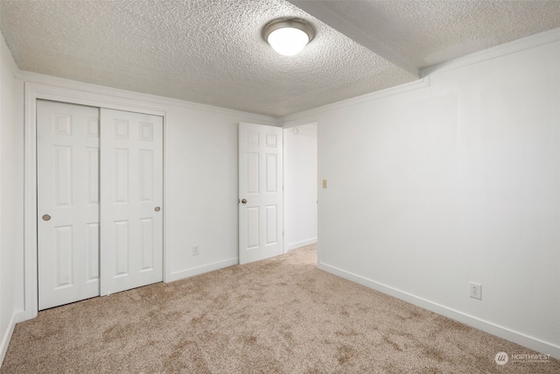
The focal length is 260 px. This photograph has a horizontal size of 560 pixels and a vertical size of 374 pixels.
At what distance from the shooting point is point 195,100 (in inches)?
123

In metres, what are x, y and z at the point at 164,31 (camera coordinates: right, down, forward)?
(-0.72, -0.98, 1.65)

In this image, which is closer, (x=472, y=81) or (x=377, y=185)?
(x=472, y=81)

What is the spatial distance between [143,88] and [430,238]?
3166mm

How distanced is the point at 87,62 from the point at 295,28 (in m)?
1.71

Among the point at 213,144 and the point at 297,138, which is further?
the point at 297,138

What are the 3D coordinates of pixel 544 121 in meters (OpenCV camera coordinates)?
(1.81, -0.45, 1.81)

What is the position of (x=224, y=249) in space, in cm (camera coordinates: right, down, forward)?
(-76, 85, 359)

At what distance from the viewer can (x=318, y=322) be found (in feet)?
7.28

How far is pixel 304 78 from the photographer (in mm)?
2455

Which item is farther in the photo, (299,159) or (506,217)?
(299,159)

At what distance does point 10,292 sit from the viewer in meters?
2.04

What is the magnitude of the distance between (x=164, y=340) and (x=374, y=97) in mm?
2963

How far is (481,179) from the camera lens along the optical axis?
2.10 meters

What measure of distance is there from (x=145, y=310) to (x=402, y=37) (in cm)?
311

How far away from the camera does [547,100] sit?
1796 mm

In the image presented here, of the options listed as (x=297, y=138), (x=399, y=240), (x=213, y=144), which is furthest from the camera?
(x=297, y=138)

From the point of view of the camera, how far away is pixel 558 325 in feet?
5.82

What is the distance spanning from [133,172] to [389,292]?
3.03 metres

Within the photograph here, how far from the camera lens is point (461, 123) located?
2201 millimetres

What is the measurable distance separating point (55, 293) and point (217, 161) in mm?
2116

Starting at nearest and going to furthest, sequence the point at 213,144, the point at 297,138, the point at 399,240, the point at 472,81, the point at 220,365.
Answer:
the point at 220,365 → the point at 472,81 → the point at 399,240 → the point at 213,144 → the point at 297,138

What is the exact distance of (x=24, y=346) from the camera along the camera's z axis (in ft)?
6.24
